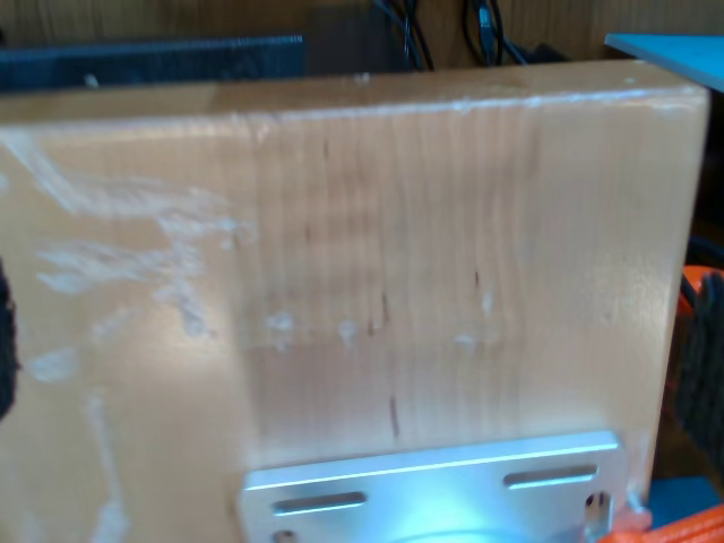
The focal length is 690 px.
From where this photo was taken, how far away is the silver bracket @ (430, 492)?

0.226 m

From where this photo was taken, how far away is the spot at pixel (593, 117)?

0.179 m

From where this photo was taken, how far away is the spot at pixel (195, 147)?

0.176 m

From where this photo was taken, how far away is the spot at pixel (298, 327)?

0.202 m

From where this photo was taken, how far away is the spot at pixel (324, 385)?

0.211 m

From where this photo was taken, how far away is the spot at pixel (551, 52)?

0.996 m

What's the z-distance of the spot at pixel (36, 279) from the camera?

0.191 m

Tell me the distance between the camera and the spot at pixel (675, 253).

0.198 m

